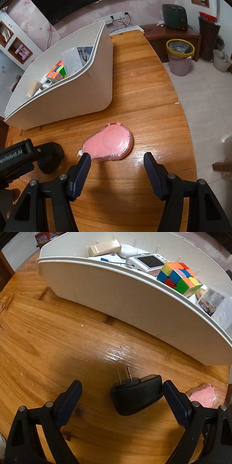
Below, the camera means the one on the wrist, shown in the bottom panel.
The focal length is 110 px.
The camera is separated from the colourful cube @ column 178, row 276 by 10.3 cm.
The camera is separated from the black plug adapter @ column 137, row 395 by 9.6 cm.
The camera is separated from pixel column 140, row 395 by 9.7 cm.
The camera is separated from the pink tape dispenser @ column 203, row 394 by 10.6 cm.
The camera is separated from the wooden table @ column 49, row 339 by 12.8 cm.
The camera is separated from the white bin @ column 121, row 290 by 8.0 cm.
